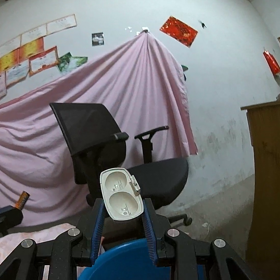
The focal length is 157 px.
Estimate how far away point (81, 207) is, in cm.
108.6
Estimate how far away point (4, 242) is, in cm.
33.0
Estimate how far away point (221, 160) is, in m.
1.197
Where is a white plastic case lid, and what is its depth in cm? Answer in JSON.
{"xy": [122, 196], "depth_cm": 12.3}
